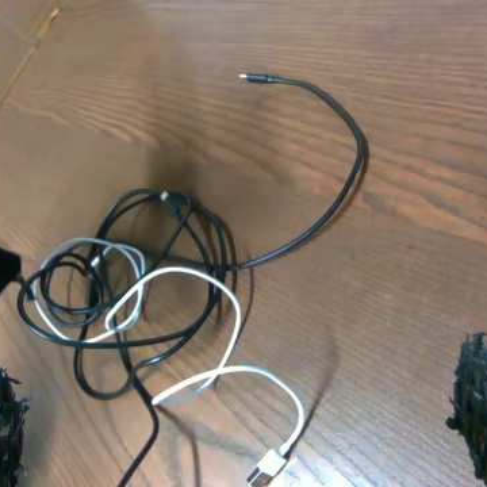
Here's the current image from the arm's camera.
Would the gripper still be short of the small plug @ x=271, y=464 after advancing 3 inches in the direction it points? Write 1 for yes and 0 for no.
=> 1
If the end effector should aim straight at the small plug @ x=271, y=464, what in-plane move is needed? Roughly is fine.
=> 1 inch right and 7 inches down
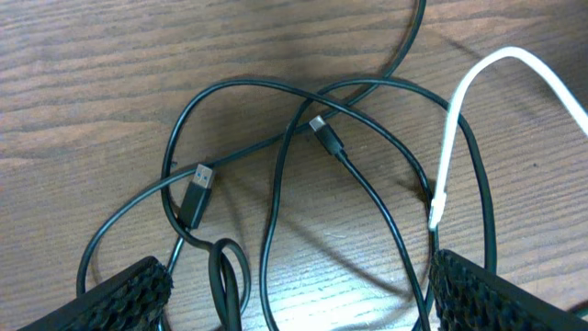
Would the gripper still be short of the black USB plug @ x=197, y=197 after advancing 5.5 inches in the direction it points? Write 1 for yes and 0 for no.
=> 0
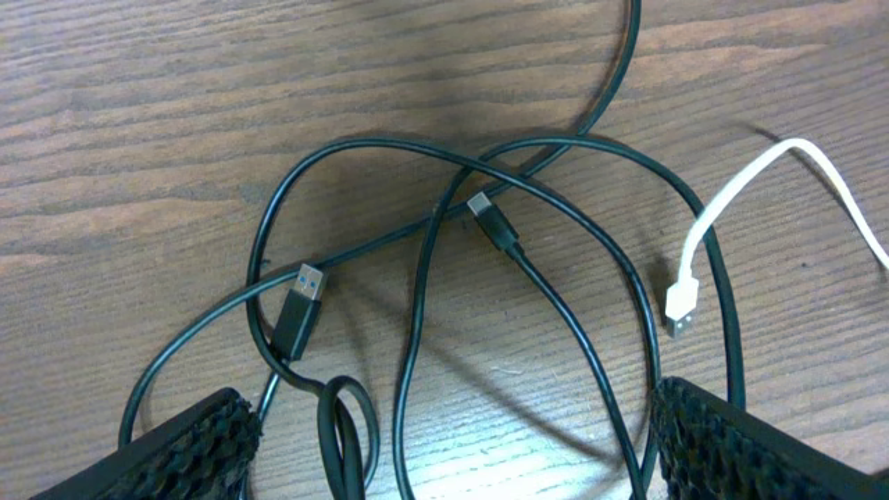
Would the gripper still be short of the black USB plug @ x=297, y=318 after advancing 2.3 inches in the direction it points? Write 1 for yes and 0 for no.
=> 1
